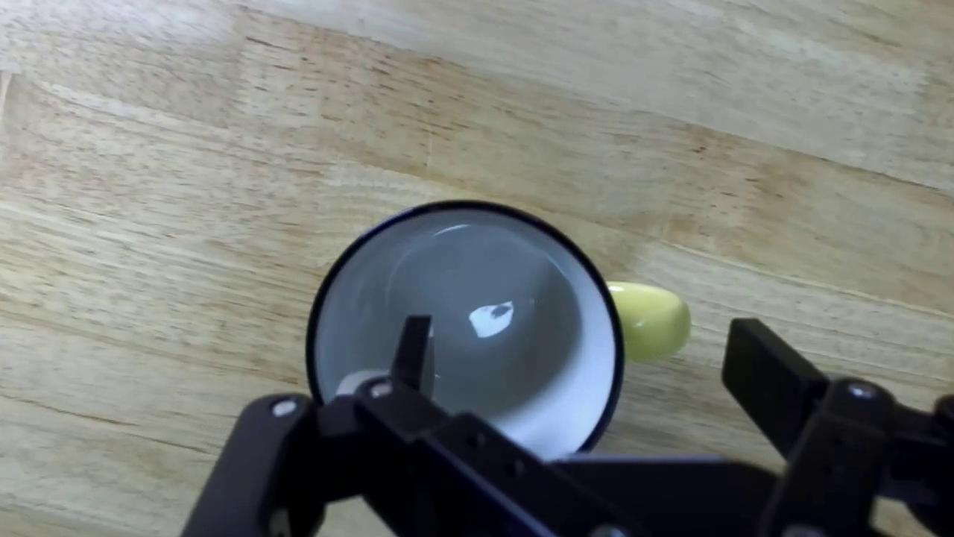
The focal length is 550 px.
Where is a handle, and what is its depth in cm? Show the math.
Location: (650, 320)
Edges: (645, 284), (663, 358)
Apparent span = sqrt((663 - 645)^2 + (358 - 284)^2) = 76 px
Physical span: about 2.8 cm
Depth = focal length * physical span / apparent span = 550 * 2.8 / 76 = 20.3 cm
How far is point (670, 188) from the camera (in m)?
0.240
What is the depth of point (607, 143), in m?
0.238
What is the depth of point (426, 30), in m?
0.231
